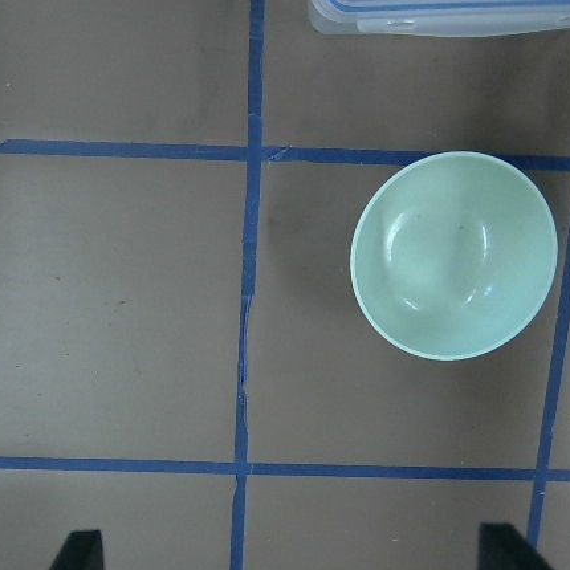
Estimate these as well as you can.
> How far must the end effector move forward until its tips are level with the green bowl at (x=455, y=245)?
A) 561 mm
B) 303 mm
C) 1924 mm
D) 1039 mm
B) 303 mm
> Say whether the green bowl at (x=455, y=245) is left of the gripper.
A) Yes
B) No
B) No
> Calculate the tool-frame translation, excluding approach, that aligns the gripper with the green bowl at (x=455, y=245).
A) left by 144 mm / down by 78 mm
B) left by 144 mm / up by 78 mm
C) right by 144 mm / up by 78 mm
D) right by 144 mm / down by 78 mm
C) right by 144 mm / up by 78 mm
